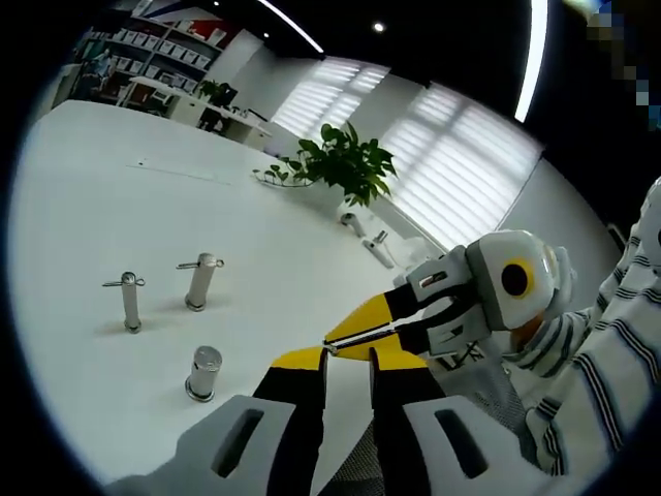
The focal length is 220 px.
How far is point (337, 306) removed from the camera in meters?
0.383

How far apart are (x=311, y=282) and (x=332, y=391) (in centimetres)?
20.9

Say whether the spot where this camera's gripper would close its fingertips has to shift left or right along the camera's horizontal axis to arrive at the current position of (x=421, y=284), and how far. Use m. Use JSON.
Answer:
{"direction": "right", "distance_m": 0.052}

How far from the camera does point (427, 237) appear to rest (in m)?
2.247

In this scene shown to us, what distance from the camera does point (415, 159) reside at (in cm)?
231.2

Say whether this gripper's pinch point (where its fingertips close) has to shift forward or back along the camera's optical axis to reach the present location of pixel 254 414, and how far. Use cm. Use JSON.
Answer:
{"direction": "back", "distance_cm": 6.4}

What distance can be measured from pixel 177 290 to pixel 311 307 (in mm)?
202

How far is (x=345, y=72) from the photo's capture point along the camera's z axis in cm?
280.3

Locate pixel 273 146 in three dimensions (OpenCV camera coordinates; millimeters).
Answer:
(-1257, -1856, 3352)

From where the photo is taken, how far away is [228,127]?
9.309 feet

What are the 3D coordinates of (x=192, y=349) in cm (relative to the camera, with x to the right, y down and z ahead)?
(-14.2, 9.0, 15.2)

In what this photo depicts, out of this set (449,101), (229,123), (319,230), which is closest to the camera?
(319,230)

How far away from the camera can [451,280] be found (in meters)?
0.154

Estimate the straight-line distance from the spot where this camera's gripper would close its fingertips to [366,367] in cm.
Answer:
20.9

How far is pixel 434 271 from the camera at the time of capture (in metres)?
0.155

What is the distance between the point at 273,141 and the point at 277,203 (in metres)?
3.464

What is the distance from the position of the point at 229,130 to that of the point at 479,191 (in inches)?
145.80

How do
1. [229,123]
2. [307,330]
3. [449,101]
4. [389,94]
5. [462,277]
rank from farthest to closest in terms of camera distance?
[229,123] → [389,94] → [449,101] → [307,330] → [462,277]

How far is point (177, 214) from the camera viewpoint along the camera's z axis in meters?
0.274

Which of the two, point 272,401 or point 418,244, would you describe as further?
point 418,244

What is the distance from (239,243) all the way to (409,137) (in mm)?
2614

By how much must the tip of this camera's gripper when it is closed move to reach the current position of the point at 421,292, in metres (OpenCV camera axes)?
(0.051, -0.030, 0.032)

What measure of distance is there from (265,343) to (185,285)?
0.380 feet

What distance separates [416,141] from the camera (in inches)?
90.30

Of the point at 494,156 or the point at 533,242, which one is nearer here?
the point at 533,242

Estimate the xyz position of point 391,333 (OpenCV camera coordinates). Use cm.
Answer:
(3.1, 5.3, 13.5)

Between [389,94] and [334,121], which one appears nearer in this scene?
[389,94]
